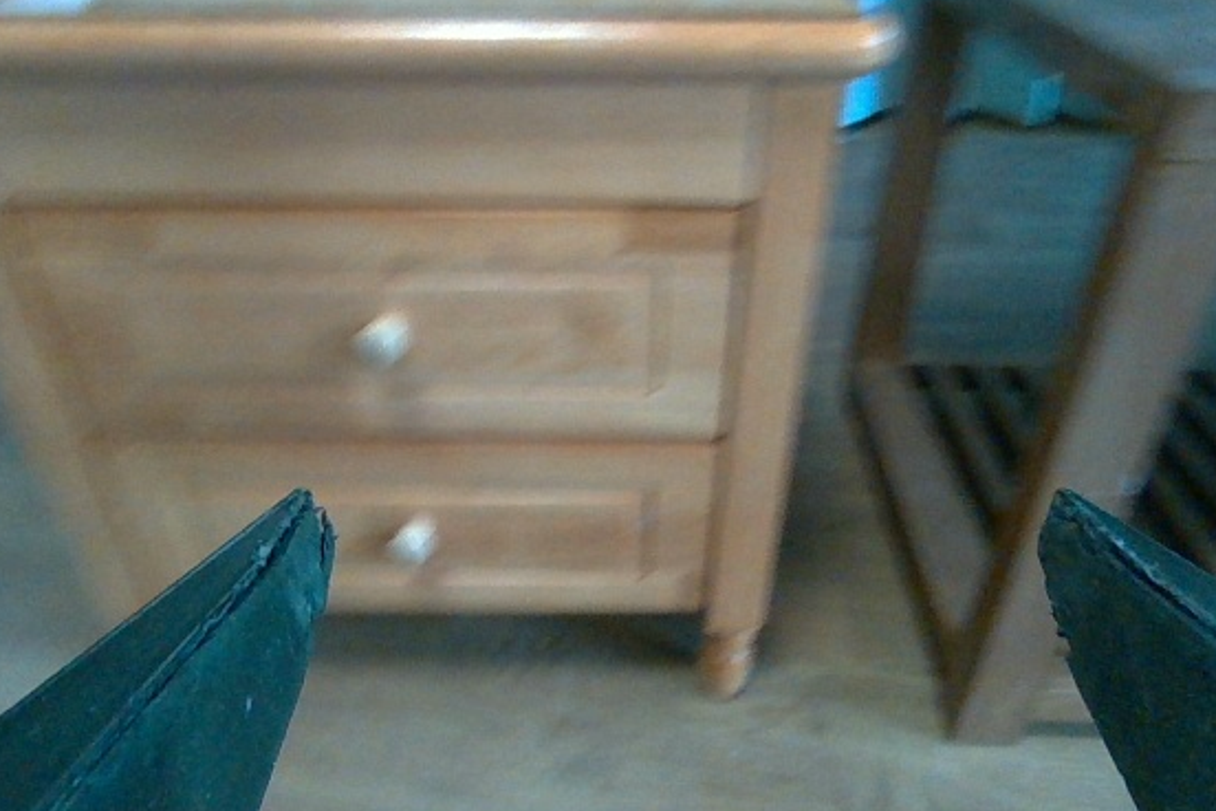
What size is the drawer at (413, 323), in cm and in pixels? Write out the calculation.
True size: about 37.5 cm
Edge pixels: (34, 323), (728, 323)
Size in pixels = 728 - 34 = 694 px
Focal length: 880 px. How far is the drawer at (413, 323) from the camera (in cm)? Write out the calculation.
Depth = focal length * true size / size in pixels = 880 * 37.5 / 694 = 47.6 cm
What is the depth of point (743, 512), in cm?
54.6
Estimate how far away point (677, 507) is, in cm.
54.6
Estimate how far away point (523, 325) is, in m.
0.467
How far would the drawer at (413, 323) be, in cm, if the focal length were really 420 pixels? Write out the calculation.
Depth = focal length * true size / size in pixels = 420 * 37.5 / 694 = 22.7 cm
